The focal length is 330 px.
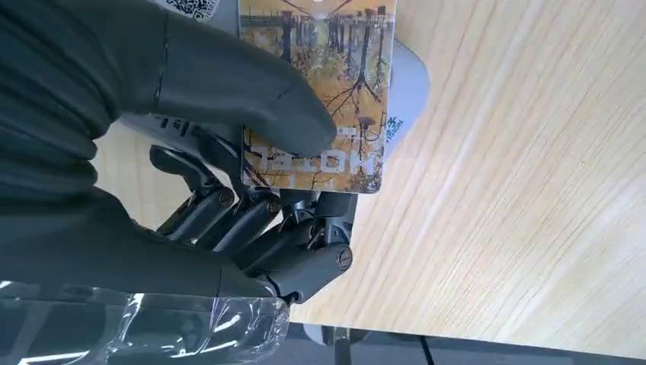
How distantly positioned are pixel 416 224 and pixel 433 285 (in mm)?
56

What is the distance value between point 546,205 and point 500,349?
1.717 m

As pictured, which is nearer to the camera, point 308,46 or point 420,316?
point 308,46

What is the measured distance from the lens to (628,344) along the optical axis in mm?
265

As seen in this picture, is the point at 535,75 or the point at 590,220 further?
the point at 590,220

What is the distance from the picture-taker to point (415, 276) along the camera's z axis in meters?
0.220

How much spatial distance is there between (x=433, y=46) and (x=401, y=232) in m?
0.106

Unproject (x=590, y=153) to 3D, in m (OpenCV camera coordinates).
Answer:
(0.144, -0.018, 0.176)

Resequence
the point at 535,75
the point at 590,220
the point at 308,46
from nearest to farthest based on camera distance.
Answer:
the point at 308,46 < the point at 535,75 < the point at 590,220

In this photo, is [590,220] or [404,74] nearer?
[404,74]

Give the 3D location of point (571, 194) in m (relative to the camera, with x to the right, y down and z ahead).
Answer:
(0.144, 0.005, 0.189)

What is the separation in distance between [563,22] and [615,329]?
24.8 centimetres

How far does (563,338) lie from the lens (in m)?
0.259

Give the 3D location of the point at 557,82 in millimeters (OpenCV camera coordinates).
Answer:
(113, -50, 157)

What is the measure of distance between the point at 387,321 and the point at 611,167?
16.9 cm

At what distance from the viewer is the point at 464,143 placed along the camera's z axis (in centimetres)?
17.2

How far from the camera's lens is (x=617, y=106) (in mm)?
164

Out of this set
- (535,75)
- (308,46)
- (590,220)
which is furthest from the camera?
(590,220)

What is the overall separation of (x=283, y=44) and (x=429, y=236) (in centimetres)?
14.6

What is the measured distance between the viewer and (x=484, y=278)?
22.2cm

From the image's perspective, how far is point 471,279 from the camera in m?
0.222

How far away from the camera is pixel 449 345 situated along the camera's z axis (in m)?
1.518

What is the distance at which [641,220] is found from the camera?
0.659 feet
